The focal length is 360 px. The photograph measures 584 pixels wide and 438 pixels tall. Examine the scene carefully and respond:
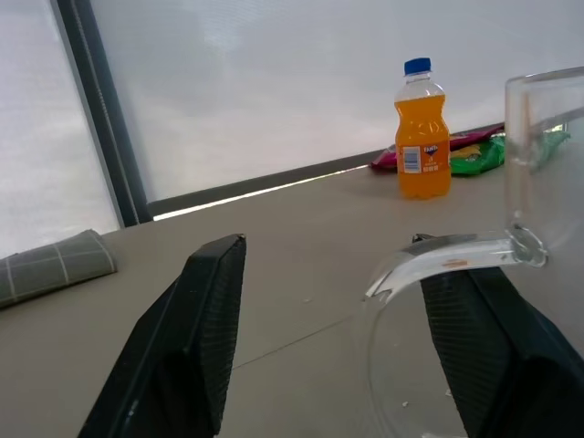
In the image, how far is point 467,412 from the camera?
0.235 ft

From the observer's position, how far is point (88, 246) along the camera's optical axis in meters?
0.369

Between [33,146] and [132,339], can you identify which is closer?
[132,339]

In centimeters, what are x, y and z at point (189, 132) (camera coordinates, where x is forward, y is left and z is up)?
(68.8, 19.5, 17.0)

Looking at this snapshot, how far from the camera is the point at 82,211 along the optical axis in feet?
2.094

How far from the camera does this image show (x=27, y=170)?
592 mm

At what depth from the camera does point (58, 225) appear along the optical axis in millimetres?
623

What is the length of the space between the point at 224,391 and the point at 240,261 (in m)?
0.032

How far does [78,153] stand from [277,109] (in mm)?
383

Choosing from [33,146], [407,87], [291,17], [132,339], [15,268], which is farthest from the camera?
[291,17]

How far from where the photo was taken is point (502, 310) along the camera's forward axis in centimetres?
6.4

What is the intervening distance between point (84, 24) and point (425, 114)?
559mm

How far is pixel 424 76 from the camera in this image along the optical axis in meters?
0.409

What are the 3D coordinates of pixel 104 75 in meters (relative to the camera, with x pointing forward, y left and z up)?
(0.610, 0.320, 0.251)

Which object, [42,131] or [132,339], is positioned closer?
[132,339]

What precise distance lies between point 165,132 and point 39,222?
10.41 inches

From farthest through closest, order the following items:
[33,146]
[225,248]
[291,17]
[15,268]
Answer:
[291,17] > [33,146] > [15,268] > [225,248]

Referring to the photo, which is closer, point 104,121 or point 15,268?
point 15,268

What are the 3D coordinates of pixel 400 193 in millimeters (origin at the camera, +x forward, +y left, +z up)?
(470, -142, 36)

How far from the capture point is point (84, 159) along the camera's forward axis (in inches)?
24.79

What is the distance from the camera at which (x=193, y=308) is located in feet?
0.213

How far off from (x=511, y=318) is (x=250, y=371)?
0.149 meters

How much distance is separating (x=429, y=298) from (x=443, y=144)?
0.373 meters
